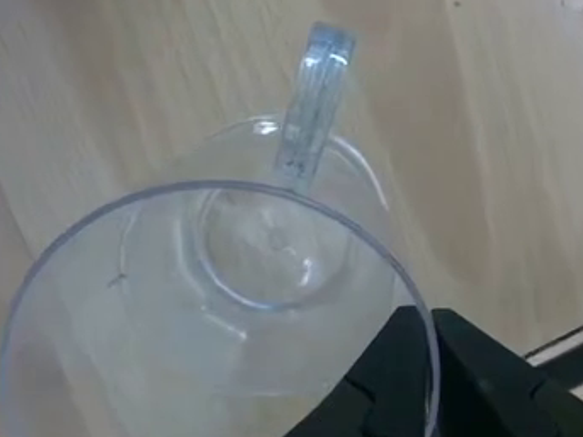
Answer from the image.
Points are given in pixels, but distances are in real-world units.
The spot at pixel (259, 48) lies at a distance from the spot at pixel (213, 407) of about 11.9 centimeters.
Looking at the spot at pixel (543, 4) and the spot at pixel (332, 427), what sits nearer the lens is the spot at pixel (332, 427).
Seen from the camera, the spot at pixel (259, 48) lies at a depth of 18.9 centimeters.
